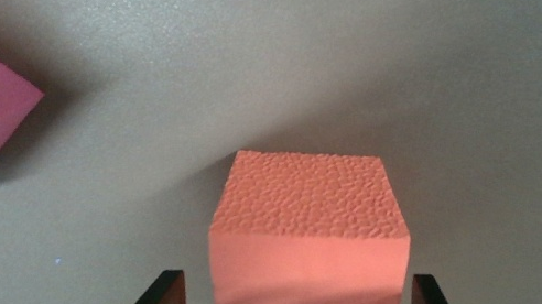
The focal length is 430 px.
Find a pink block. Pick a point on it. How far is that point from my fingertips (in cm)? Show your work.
Where the fingertips would meet: pixel (298, 299), depth: about 16.4 cm
Pink block: pixel (311, 237), depth: about 12.5 cm
Ahead = object depth - fingertip depth = 12.5 - 16.4 = -3.9 cm
Right of the fingertips: about 0.6 cm
Down from the fingertips: about -3.3 cm
Total distance = sqrt(ahead^2 + right^2 + down^2) = sqrt((-3.9)^2 + 0.6^2 + (-3.3)^2) = 5.1 cm
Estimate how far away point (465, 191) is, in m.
0.189
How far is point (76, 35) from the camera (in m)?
0.157
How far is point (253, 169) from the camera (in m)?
0.161
